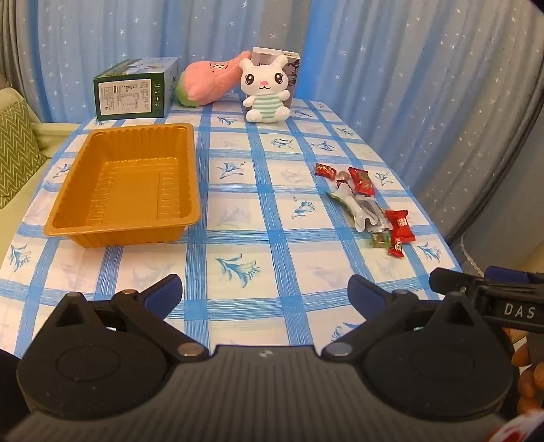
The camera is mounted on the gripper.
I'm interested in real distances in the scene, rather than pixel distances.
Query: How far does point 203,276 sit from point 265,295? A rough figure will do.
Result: 82 millimeters
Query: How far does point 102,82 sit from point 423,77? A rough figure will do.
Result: 1110 millimeters
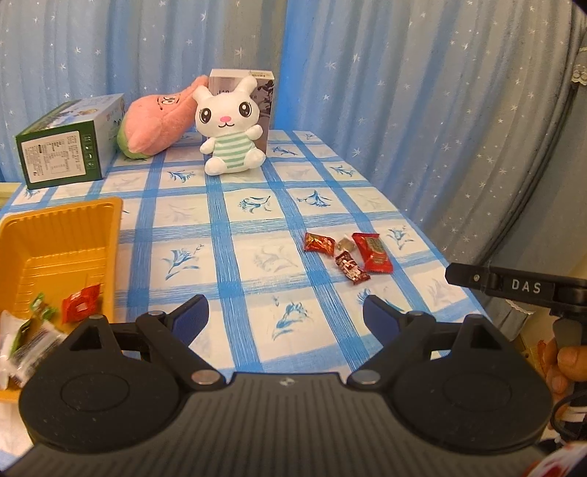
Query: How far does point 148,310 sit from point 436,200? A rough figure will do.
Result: 1100 millimeters
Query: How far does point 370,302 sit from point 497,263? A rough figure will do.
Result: 1308 millimeters
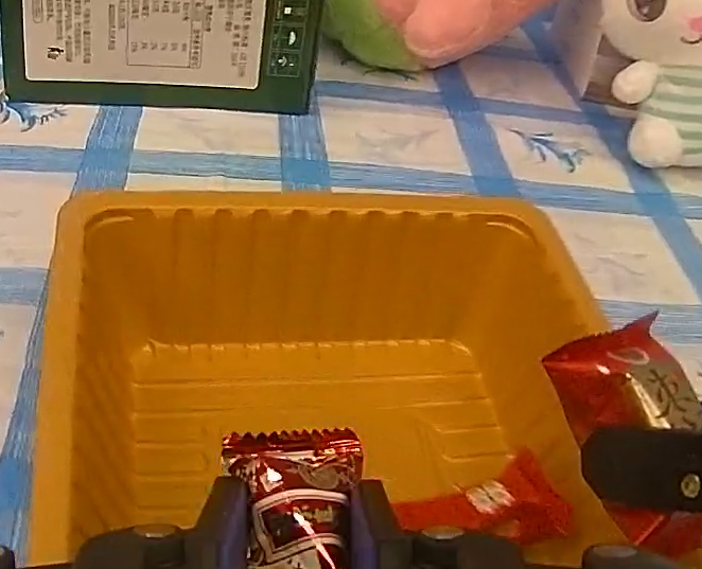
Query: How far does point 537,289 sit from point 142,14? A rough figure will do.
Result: 292 millimeters
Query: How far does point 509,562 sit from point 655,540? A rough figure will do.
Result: 109 millimeters
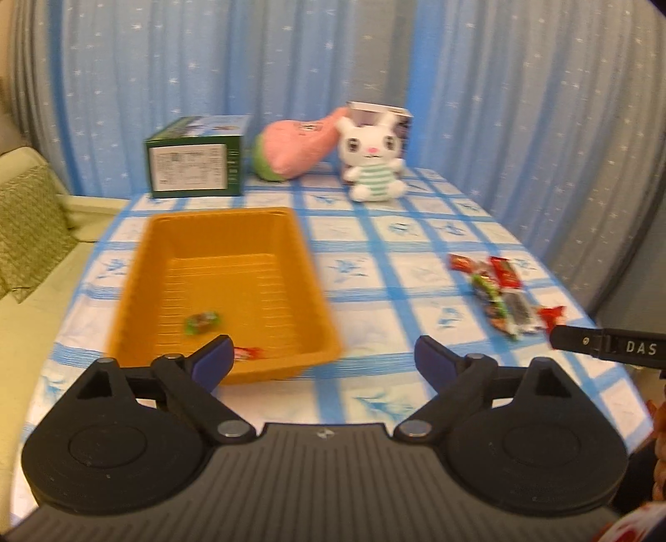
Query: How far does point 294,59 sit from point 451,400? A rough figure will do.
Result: 938 millimeters
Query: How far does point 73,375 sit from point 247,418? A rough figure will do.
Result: 209 millimeters
